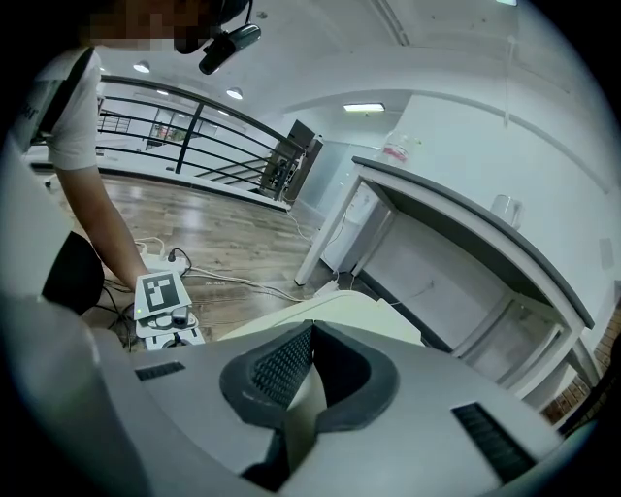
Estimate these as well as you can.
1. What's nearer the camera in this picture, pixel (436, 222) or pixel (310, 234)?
pixel (436, 222)
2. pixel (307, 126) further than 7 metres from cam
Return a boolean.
false
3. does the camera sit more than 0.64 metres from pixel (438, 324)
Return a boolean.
true
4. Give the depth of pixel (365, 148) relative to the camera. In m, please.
3.4
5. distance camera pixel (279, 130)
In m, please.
3.6
